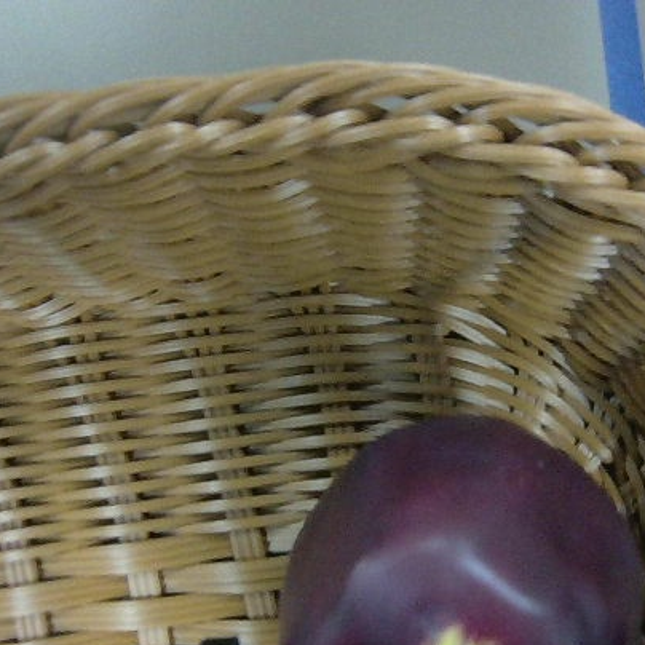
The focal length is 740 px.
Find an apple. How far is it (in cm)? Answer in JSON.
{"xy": [463, 591], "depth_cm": 14.0}
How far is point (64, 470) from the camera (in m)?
0.21
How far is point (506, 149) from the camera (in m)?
0.14
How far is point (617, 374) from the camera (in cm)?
20.2
